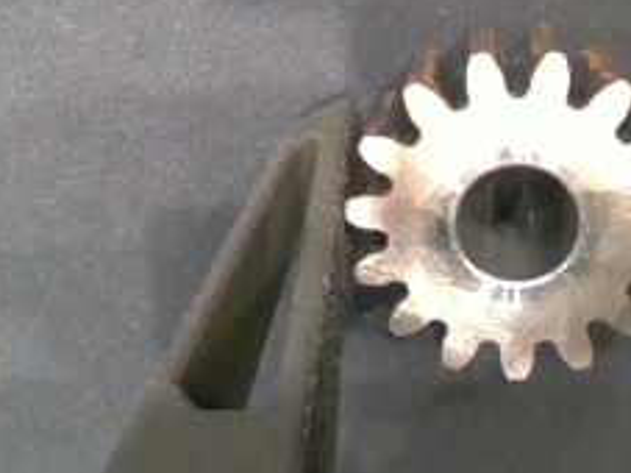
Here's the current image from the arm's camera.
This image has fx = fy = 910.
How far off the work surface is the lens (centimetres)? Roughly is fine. about 13 centimetres
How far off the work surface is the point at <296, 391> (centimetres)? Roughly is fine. about 6 centimetres
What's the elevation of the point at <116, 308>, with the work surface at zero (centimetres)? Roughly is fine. about 0 centimetres
